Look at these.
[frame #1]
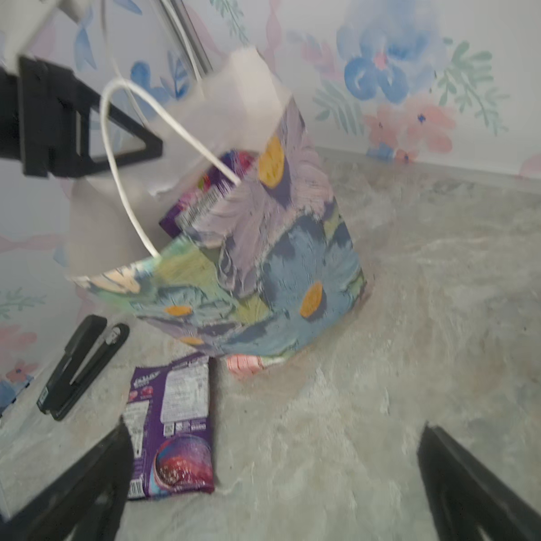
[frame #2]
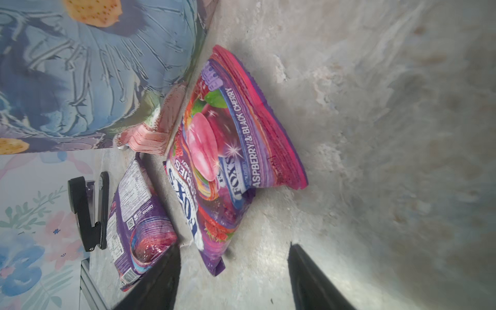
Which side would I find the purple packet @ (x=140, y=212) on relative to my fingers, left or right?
Left.
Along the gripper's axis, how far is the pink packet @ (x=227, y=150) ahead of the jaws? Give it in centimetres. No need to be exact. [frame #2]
4cm.
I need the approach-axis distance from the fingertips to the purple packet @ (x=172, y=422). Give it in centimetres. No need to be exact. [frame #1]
19cm.
